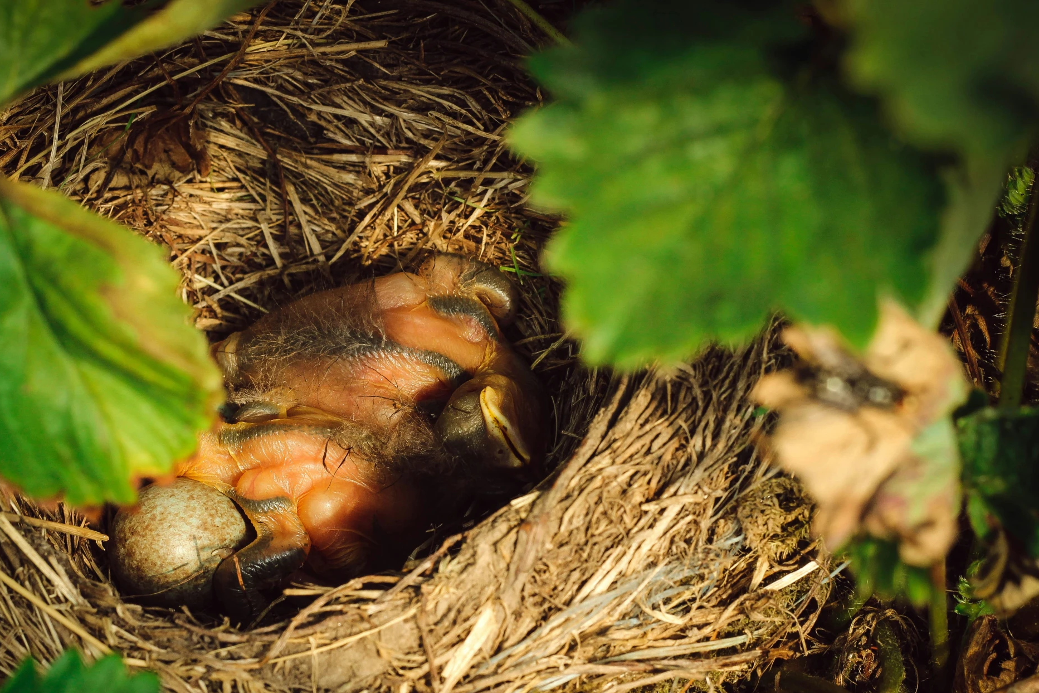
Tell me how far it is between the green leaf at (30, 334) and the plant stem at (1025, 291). About 18.7 centimetres
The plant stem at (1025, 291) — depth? About 17.2 centimetres
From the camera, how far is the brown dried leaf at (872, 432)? About 13.4 centimetres
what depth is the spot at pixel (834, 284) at About 12.3 centimetres
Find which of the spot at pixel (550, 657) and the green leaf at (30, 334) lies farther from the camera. The spot at pixel (550, 657)
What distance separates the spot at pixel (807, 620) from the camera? About 23.3 centimetres
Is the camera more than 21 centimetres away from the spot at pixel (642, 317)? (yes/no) No
